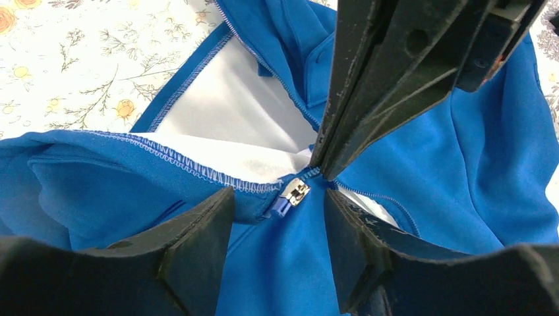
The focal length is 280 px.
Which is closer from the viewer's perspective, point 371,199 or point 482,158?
point 371,199

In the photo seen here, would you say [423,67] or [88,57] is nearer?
[423,67]

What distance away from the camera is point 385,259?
0.064m

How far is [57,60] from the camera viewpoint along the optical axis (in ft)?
0.972

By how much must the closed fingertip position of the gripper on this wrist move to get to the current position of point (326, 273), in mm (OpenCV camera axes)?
(46, 89, 121)

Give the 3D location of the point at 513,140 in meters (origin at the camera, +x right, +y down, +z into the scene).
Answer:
(0.282, -0.025, 0.341)

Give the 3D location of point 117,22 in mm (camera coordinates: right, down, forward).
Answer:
(-186, -157, 319)

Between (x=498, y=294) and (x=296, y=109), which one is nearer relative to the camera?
(x=498, y=294)

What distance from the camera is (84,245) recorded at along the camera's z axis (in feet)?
0.771

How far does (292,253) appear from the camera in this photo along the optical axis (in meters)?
0.271

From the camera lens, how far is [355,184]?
0.314m

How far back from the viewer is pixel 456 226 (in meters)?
0.313

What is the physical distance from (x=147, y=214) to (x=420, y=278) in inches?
10.26

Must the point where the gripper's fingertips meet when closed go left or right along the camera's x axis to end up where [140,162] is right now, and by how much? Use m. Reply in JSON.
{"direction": "left", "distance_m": 0.073}

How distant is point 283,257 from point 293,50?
21.8 centimetres

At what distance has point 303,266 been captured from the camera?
26.8cm

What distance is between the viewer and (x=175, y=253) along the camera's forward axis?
0.072m

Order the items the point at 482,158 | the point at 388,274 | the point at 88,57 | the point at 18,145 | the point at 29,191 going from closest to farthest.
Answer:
1. the point at 388,274
2. the point at 18,145
3. the point at 29,191
4. the point at 88,57
5. the point at 482,158

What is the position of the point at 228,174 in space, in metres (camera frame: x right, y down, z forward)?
(-0.028, 0.007, 0.151)

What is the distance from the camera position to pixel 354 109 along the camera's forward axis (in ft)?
0.401

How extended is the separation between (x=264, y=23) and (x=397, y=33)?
250 millimetres

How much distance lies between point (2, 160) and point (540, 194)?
1.750ft

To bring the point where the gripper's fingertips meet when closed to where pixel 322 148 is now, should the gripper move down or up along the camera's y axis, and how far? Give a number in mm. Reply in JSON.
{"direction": "up", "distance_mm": 25}

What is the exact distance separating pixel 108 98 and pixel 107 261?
307mm

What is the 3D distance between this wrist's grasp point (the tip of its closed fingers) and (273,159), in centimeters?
2.2

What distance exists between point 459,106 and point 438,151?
6.9 centimetres

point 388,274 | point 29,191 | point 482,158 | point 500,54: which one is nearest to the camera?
point 388,274
